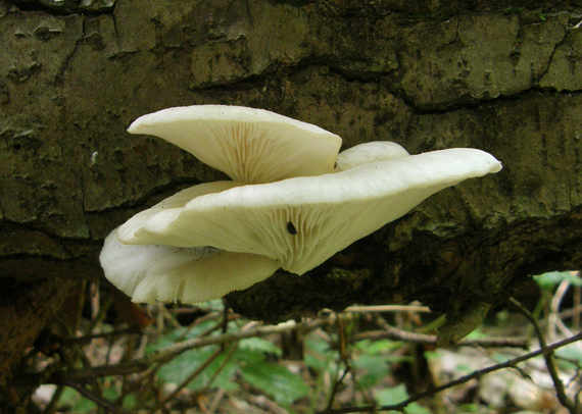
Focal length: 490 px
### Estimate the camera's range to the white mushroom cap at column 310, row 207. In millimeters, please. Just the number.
139

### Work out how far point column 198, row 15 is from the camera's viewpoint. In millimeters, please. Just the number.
184

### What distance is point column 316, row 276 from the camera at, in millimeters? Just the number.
200

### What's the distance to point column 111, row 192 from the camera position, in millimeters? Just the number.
196

